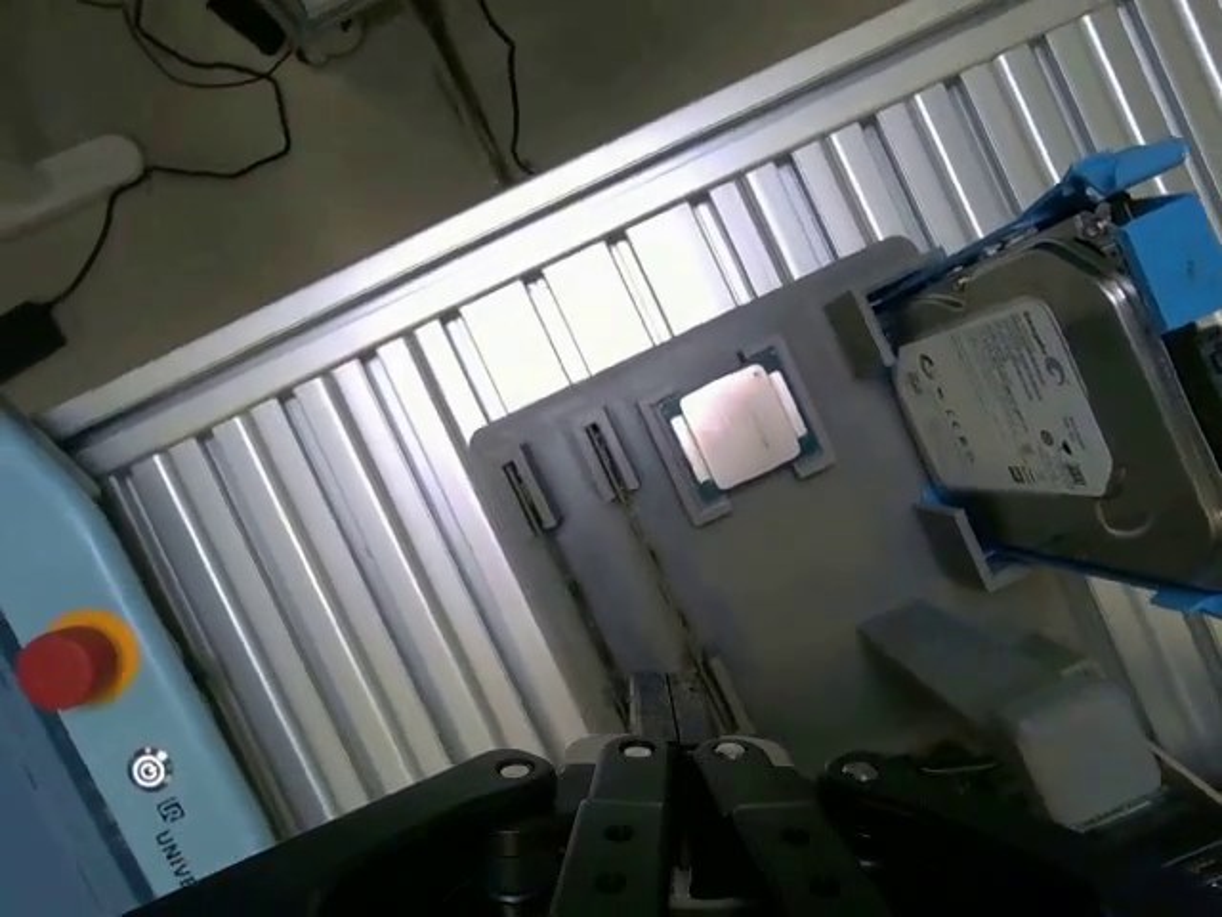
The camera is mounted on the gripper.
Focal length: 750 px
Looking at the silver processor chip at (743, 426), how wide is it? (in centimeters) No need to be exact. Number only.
5
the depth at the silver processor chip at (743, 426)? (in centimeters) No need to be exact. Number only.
30
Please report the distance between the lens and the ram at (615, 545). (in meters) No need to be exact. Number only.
0.32
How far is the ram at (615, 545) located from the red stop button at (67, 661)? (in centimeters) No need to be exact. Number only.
21
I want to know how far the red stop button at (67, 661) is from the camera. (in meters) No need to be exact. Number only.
0.27
